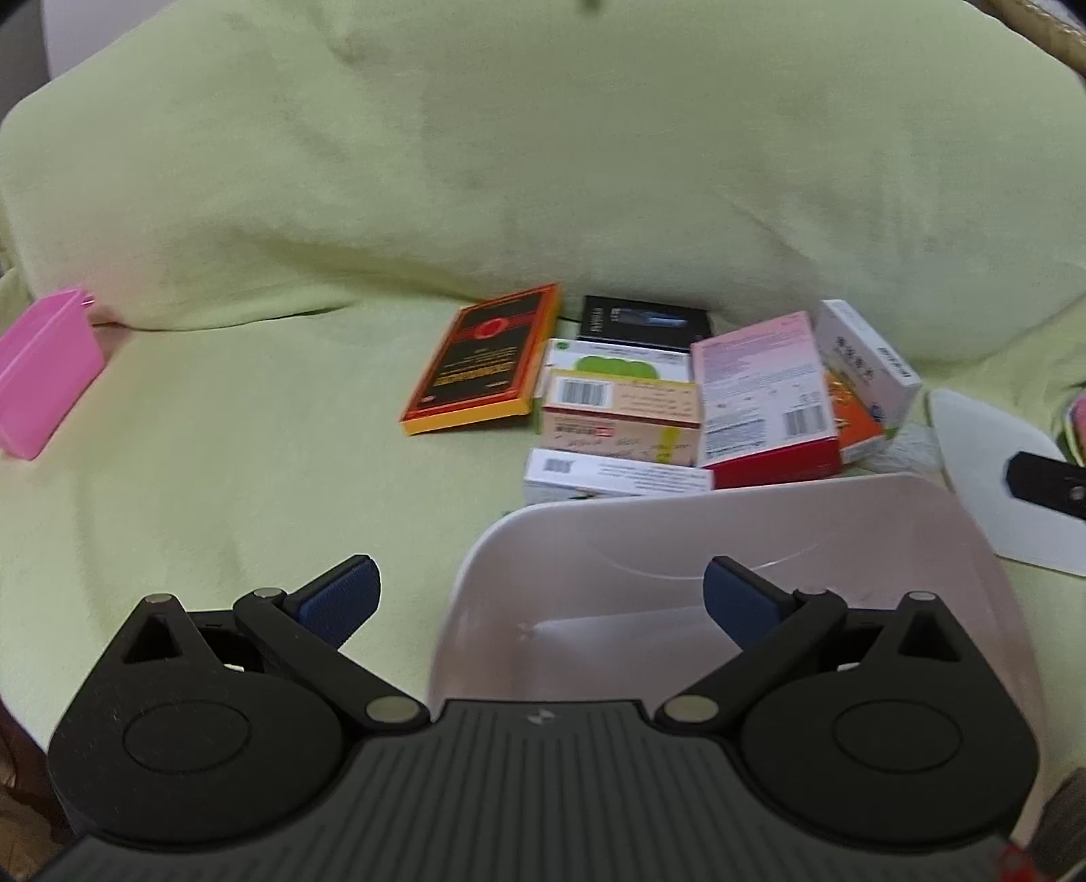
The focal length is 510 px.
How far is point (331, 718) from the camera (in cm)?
5.5
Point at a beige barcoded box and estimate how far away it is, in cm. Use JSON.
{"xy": [620, 414], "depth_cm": 31.9}
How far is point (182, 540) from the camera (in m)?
0.342
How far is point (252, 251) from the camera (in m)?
0.479
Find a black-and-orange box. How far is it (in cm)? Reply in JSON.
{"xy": [485, 359], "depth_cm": 41.7}
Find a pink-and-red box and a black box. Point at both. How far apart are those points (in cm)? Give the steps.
Pink-and-red box: pixel (763, 397), depth ≈ 33.2 cm
Black box: pixel (641, 319), depth ≈ 44.9 cm
Gap in the image plane ≈ 10.4 cm
Depth gap = 44.9 − 33.2 = 11.7 cm
Straight-line distance = √(gap in the image plane² + depth gap²) = √(10.4² + 11.7²) = 15.7 cm
